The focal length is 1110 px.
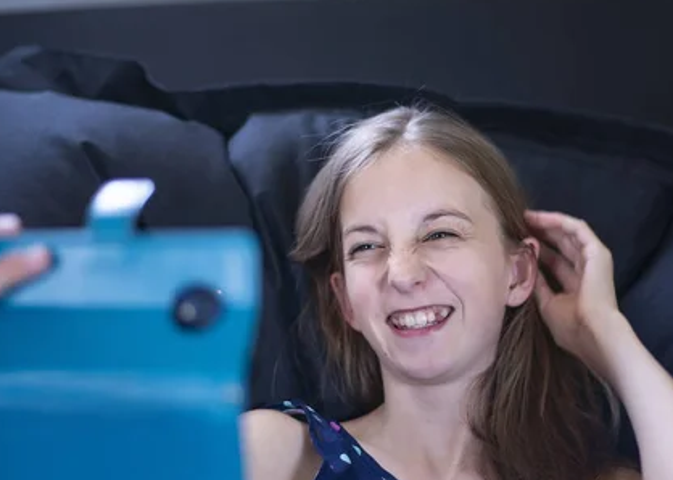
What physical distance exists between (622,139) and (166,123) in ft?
1.62

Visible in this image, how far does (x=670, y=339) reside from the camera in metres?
1.08

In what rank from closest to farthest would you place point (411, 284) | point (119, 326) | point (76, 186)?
1. point (119, 326)
2. point (411, 284)
3. point (76, 186)

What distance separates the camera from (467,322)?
0.92 meters

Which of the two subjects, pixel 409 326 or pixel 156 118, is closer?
pixel 409 326

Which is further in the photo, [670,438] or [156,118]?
[156,118]

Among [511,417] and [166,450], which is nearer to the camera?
[166,450]

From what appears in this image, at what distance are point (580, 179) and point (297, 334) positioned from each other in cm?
34

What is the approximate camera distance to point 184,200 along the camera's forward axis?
112 cm

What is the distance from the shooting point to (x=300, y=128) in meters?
1.20

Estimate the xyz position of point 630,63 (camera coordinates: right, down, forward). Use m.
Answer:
(0.39, -0.23, 1.45)

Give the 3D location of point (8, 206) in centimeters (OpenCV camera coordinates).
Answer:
(-31, -3, 106)

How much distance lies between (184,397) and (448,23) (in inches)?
41.1

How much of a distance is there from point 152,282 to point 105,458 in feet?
0.29

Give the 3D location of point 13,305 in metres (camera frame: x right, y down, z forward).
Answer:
(-0.15, 0.03, 0.52)

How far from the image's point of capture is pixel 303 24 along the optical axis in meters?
1.45

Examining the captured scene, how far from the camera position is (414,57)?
1448 mm

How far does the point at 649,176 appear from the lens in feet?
3.85

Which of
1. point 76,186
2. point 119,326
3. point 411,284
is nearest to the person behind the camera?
point 119,326

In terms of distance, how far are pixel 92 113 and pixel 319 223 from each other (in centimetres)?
29

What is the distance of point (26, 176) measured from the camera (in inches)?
42.6

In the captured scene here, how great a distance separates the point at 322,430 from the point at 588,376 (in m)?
0.27

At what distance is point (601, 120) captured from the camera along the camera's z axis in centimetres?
121
